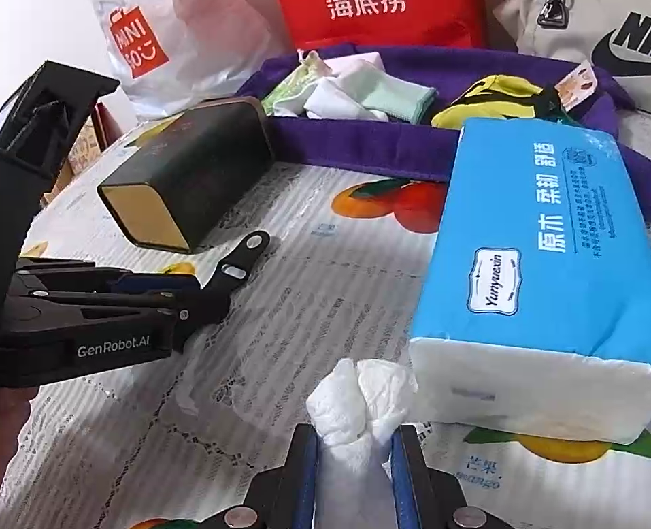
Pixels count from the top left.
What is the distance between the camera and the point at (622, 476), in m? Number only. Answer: 0.112
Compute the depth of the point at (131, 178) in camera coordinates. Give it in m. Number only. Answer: 0.260
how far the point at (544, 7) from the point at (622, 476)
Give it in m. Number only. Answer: 0.427
